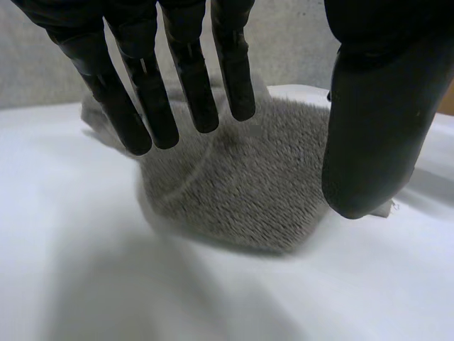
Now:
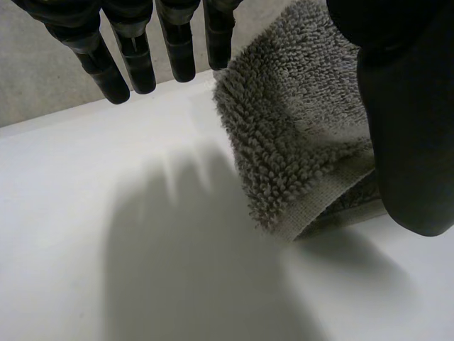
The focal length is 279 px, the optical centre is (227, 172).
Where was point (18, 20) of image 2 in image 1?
out of view
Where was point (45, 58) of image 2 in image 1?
out of view
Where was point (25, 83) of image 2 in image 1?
out of view
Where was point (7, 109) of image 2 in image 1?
out of view
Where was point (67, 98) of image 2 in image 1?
out of view
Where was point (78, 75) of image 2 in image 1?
out of view
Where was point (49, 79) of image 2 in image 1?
out of view
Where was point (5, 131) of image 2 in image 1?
out of view
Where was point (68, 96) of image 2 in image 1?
out of view
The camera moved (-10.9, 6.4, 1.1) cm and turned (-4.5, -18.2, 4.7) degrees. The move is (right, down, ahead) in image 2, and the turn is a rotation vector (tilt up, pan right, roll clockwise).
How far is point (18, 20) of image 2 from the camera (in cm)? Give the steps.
Match in image 1: out of view, so can't triangulate
Depth by eye ≈ 53.5 cm
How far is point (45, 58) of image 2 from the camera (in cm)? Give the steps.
Match in image 1: out of view, so can't triangulate
Depth by eye ≈ 57.2 cm
